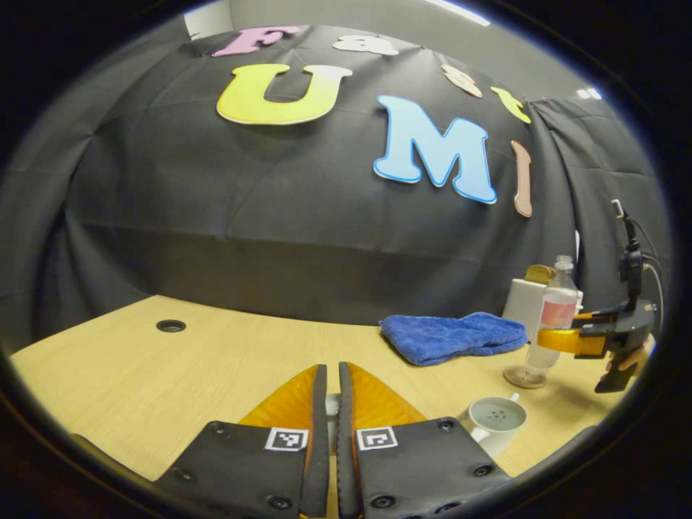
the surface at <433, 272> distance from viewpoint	54cm.
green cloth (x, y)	Not in view.
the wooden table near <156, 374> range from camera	17cm.
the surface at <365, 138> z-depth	50cm.
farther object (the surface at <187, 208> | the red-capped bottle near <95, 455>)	No red-capped bottle in view.
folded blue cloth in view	Yes.
